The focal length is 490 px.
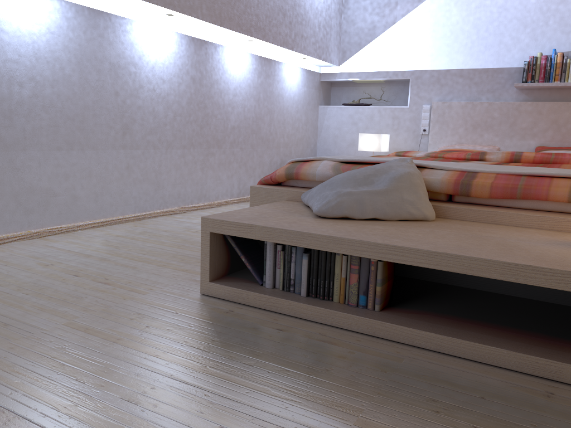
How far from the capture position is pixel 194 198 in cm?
389

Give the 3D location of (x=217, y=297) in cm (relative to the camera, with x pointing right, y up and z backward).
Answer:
(-26, -32, -187)

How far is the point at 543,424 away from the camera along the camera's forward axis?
1117 mm

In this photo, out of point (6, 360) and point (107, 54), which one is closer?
point (6, 360)

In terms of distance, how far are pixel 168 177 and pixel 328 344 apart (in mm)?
2418

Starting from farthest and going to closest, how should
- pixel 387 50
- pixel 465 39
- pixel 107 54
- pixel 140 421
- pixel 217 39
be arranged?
pixel 387 50 > pixel 465 39 > pixel 217 39 > pixel 107 54 > pixel 140 421

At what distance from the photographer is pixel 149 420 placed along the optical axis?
107cm

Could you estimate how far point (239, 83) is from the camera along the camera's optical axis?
4.23 meters

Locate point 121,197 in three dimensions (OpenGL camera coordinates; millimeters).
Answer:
(-1077, 108, -3253)

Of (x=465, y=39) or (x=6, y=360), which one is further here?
(x=465, y=39)

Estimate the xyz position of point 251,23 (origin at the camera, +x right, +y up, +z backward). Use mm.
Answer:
(-270, 1502, -3900)

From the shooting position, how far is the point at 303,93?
17.1ft

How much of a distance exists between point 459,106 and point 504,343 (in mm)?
3738

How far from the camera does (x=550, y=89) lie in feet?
14.5

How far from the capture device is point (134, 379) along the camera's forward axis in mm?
1248

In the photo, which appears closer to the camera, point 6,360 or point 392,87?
point 6,360

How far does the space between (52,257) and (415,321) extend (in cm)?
172

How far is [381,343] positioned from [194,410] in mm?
644

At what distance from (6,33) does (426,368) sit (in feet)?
8.21

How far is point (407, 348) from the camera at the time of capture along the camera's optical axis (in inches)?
58.9

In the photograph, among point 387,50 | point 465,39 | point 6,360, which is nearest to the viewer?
point 6,360

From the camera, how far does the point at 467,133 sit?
4723mm

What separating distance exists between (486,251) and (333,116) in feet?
13.8
